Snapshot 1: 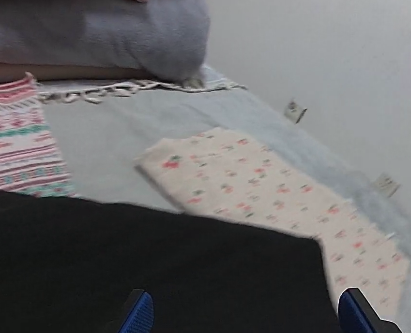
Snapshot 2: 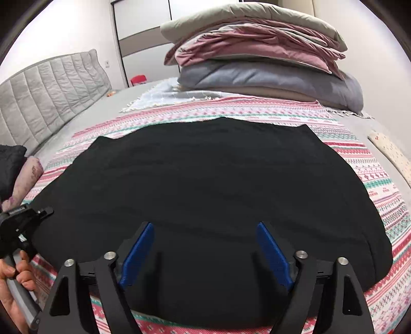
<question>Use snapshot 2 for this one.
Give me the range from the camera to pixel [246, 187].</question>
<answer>0.225m</answer>
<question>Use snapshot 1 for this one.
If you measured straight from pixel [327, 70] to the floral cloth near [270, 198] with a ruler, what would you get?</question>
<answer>0.945m</answer>
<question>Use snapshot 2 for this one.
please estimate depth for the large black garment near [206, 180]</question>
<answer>0.240m</answer>
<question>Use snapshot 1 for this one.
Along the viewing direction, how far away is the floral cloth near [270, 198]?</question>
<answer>0.326m</answer>
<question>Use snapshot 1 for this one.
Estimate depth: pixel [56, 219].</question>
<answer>0.209m</answer>
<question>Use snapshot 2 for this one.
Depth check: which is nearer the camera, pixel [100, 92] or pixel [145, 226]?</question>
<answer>pixel [145, 226]</answer>
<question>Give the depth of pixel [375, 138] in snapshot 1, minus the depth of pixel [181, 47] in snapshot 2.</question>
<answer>0.450m</answer>
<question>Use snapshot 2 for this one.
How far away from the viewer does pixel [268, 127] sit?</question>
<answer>0.320m</answer>
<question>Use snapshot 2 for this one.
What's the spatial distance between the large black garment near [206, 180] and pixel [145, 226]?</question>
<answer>0.142m</answer>
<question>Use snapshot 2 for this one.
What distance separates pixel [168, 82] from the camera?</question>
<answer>0.936m</answer>
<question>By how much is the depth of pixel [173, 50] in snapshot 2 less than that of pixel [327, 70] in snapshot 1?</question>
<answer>0.515m</answer>
